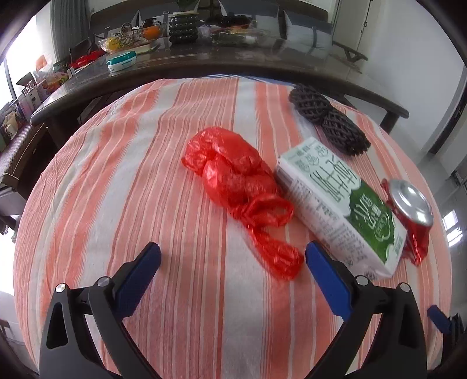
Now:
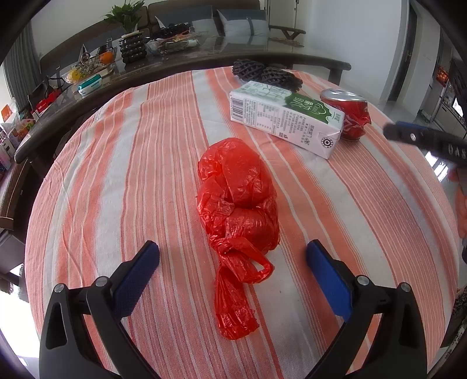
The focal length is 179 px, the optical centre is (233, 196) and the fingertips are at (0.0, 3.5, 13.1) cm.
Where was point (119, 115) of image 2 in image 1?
[132, 122]
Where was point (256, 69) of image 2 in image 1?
[320, 107]
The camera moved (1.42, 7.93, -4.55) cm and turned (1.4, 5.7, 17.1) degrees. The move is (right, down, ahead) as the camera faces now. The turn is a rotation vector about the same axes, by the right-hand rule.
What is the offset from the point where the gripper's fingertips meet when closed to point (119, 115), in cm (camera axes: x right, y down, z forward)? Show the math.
In image 1: (132, 122)
Lens distortion: too large to triangulate
Estimated depth ~ 21.3 cm
Right of the camera ~ -17.4 cm
Down from the camera ~ -12.4 cm
From the fingertips = (right, down, depth) - fingertips = (-17.4, -12.4, 21.3) - (0.0, 3.5, 13.1) = (-17.4, -15.9, 8.2) cm
Between the fingers? no
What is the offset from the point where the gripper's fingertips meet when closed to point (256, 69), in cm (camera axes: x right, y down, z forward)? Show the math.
In image 1: (320, 107)
Lens distortion: too large to triangulate
Estimated depth ~ 23.9 cm
Right of the camera ~ 3.8 cm
Down from the camera ~ -20.8 cm
From the fingertips = (right, down, depth) - fingertips = (3.8, -20.8, 23.9) - (0.0, 3.5, 13.1) = (3.8, -24.3, 10.8) cm
Between the fingers? no
